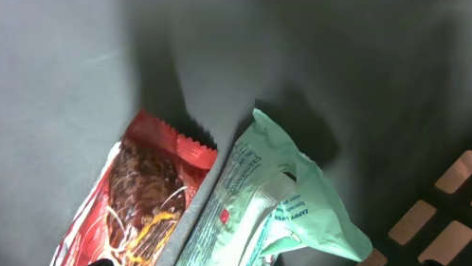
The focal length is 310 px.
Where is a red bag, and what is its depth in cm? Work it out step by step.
Location: (158, 165)
Endpoints: (85, 200), (164, 243)
Span in pixels = √((164 - 85)² + (243 - 200)²) = 90 px
True span ≈ 4.1 cm
Distance = focal length · true span / span in pixels = 310 · 4.1 / 90 = 14.1 cm
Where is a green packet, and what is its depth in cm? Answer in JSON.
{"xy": [272, 215], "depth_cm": 12.0}
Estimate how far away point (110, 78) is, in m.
0.143
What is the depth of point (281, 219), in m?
0.122
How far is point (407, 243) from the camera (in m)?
0.157
